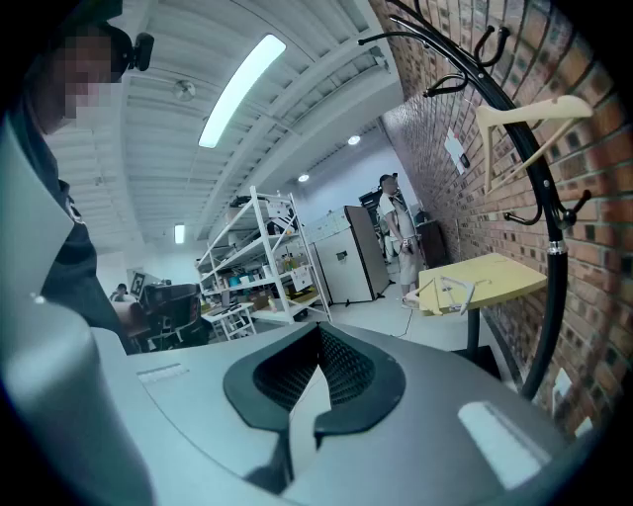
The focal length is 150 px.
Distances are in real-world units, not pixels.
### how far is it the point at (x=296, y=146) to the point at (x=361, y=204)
500.2 cm

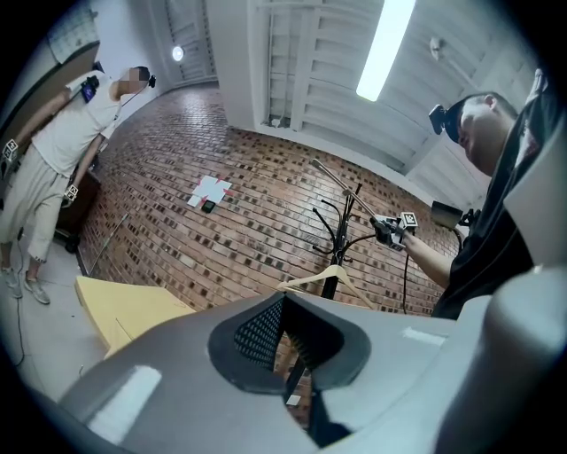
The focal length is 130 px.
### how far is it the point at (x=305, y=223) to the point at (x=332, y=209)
26.0 cm

